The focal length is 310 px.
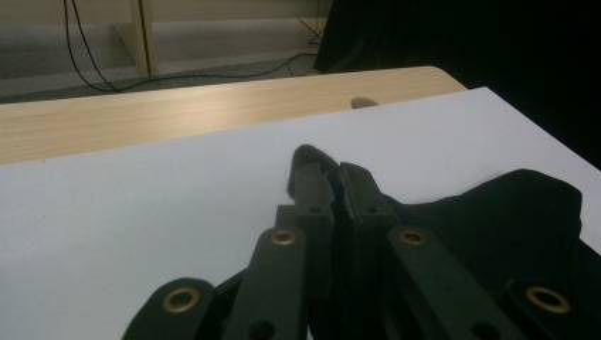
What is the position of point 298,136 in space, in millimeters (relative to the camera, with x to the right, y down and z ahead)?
(-3, -34, 318)

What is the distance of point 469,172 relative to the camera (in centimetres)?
35.0

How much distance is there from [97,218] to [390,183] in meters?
0.249

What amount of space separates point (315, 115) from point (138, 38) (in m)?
1.223

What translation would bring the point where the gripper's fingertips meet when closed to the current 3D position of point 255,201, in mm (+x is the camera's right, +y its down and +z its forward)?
(-47, 19, 138)

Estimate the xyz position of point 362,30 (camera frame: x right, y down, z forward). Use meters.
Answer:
(0.277, -0.635, 1.394)

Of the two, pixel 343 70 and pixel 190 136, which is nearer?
pixel 190 136

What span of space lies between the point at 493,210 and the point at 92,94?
4.661 feet

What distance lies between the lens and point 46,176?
22.2cm

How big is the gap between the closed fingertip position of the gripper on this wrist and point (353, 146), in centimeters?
22.3

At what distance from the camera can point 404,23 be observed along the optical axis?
1331 mm

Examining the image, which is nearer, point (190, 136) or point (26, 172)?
point (26, 172)

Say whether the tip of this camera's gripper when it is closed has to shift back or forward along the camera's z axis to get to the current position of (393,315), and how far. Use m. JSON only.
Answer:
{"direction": "back", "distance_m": 0.043}

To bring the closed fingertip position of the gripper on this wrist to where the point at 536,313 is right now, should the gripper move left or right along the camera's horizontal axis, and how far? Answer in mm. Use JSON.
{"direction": "right", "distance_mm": 31}

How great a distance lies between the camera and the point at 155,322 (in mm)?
52

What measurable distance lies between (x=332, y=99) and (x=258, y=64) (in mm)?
1375

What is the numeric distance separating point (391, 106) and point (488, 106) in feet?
0.601

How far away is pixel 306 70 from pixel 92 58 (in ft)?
3.429

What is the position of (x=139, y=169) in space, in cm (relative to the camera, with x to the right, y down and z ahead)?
(-12.9, -0.1, 24.5)

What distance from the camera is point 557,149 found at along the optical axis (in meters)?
0.435

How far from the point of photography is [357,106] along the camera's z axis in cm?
42.2

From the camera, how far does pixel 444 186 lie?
1.055ft

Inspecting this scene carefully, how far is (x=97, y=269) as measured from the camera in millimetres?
189

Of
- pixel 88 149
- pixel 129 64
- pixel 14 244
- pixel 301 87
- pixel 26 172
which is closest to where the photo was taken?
pixel 14 244

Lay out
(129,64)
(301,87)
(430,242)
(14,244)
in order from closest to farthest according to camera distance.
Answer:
(430,242), (14,244), (301,87), (129,64)

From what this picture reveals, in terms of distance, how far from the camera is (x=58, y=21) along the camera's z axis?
3.426 feet
